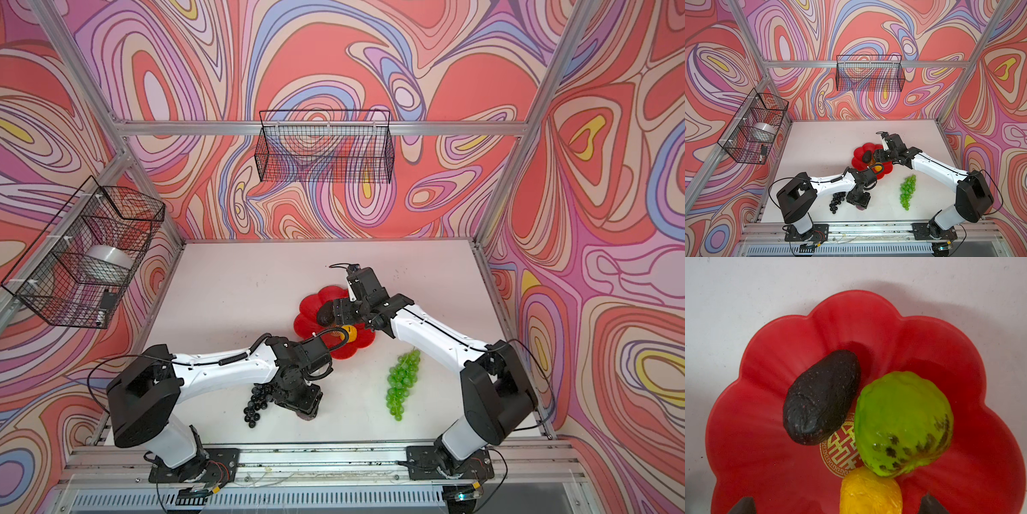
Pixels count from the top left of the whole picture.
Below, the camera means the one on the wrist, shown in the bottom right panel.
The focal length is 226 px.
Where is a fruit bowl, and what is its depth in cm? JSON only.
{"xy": [981, 422], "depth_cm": 16.4}
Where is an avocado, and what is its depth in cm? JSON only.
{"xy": [821, 397], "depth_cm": 18.8}
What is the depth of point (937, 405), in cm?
15.4
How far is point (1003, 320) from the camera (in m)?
0.216
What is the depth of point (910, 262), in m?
0.253
